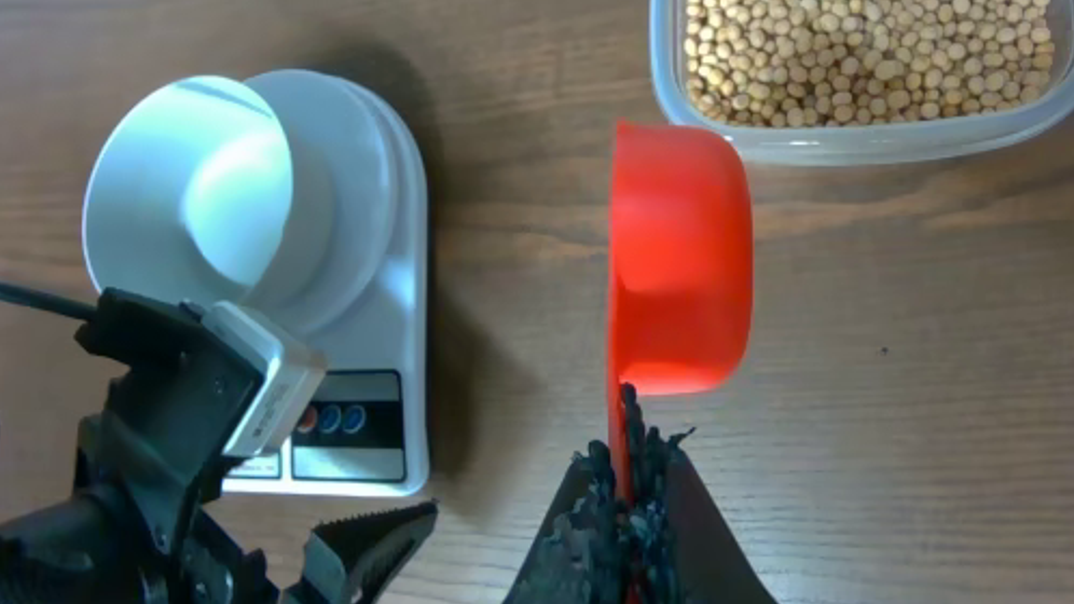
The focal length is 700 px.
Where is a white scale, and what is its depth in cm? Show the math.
Pixel: (369, 316)
Endpoints: (94, 285), (428, 282)
Apparent span = sqrt((428 - 94)^2 + (285 - 282)^2) = 334 px
Physical span: about 15.1 cm
Distance from the camera = focal length * physical span / apparent span = 700 * 15.1 / 334 = 31.6 cm
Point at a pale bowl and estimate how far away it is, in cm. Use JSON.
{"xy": [216, 199], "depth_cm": 36.4}
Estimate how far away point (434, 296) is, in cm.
36.7
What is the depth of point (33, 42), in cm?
48.2
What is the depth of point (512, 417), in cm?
34.6
